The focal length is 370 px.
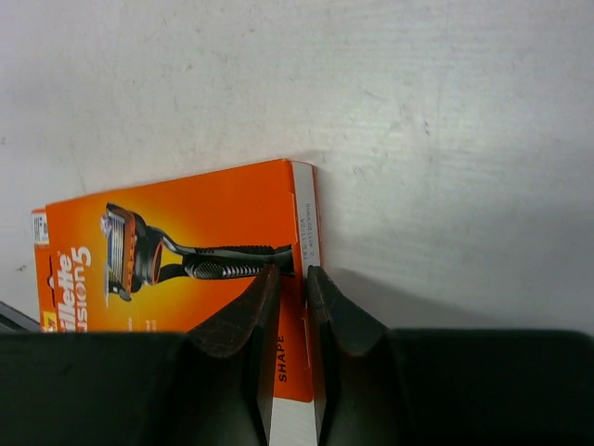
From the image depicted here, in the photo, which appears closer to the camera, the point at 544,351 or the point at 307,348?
the point at 544,351

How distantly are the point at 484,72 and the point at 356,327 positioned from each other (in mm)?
107

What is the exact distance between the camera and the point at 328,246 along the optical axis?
0.16 metres

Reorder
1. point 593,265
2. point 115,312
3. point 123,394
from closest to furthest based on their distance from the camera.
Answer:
point 123,394
point 593,265
point 115,312

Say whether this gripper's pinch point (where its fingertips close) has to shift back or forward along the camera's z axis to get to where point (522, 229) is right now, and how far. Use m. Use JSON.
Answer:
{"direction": "back", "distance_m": 0.021}

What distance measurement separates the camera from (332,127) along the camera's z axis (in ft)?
0.53

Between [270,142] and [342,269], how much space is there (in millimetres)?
69

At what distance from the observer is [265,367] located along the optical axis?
3.61 inches

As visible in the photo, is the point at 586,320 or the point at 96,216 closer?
the point at 586,320

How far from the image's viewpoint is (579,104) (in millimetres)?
119

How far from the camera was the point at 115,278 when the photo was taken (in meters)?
0.20

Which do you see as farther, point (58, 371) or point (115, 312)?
point (115, 312)

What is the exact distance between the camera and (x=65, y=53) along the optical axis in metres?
0.25

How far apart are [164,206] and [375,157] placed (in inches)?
4.00

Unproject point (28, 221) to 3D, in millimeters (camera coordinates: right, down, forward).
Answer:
(-211, 0, 286)

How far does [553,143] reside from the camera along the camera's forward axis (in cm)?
12.3

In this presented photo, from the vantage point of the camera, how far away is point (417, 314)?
0.15m

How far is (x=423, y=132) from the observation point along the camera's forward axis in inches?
5.62

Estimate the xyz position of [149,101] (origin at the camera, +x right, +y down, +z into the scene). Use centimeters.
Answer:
(-8.6, -7.1, 21.5)

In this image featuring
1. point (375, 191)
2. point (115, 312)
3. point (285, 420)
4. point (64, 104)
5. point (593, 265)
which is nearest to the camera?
point (593, 265)

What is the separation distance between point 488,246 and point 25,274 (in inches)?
13.02

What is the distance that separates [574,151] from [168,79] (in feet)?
0.64

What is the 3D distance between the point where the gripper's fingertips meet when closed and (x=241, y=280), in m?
0.02

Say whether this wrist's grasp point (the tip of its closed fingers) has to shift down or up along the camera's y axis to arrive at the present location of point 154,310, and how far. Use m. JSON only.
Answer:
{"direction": "down", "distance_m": 0.026}

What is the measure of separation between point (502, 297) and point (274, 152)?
11.4 centimetres

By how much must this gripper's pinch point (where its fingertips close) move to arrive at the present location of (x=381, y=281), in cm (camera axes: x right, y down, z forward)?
(3.9, 0.6, 0.4)

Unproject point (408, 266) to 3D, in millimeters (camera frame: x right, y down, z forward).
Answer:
(46, 18, 148)
